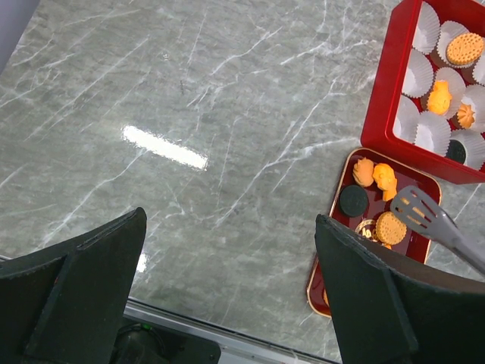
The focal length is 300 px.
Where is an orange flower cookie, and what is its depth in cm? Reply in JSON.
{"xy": [364, 166], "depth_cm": 41.8}
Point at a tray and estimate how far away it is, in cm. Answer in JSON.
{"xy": [414, 246], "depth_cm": 44.4}
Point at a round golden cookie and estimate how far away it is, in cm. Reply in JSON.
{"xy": [389, 227], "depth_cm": 42.7}
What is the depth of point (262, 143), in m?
0.411
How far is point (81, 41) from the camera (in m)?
0.369
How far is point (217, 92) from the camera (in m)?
0.402
